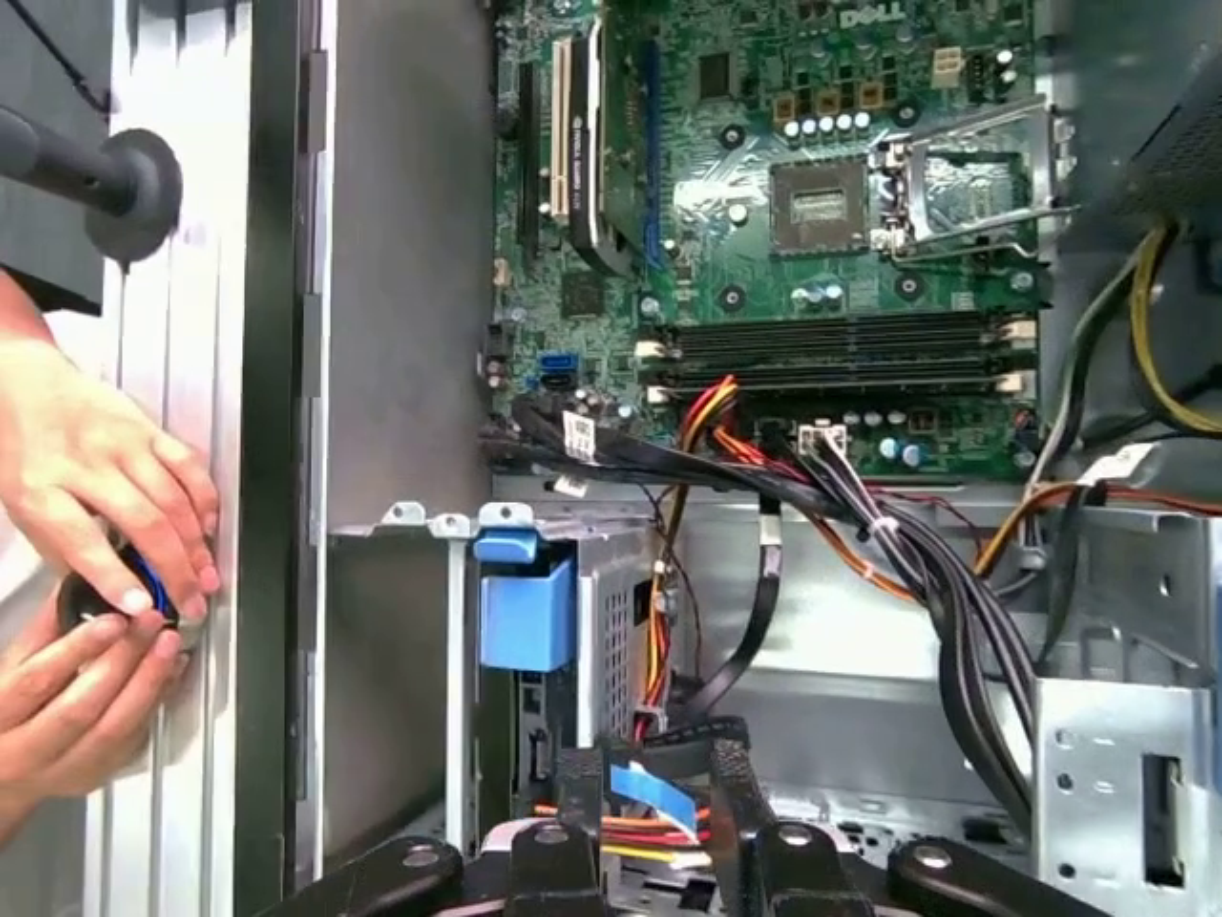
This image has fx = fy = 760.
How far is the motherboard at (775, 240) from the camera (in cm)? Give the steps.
True size ~ 24.1 cm
Endpoints: (497, 240), (1035, 240)
Size in pixels = 1035 - 497 = 538 px
Depth = focal length * true size / size in pixels = 760 * 24.1 / 538 = 34.0 cm
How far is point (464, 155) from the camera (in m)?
0.35
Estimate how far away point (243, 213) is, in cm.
23.2
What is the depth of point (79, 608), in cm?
41.2
